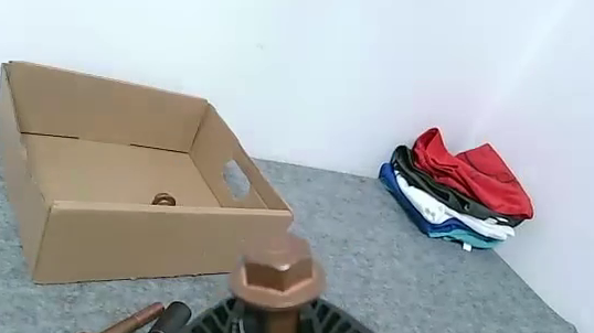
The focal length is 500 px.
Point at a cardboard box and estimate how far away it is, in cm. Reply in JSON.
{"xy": [92, 144], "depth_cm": 47.5}
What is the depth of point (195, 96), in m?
0.517
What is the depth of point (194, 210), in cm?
34.8
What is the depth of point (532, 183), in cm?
73.8
